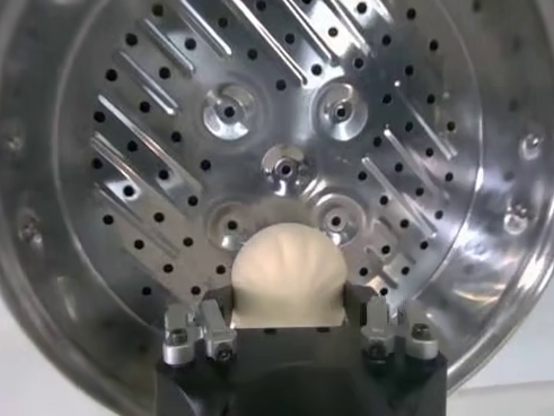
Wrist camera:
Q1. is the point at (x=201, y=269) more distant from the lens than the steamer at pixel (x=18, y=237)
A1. Yes

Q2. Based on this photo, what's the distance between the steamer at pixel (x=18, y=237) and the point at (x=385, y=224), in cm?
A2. As the crow flies, the steamer at pixel (x=18, y=237) to the point at (x=385, y=224) is 21.6 centimeters.

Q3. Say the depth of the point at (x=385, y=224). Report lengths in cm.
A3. The camera is separated from the point at (x=385, y=224) by 26.0 centimeters.

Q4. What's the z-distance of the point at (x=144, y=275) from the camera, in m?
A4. The distance from the camera to the point at (x=144, y=275) is 0.247 meters.

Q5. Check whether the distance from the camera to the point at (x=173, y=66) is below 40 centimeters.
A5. Yes

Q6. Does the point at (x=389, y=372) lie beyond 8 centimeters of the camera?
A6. Yes

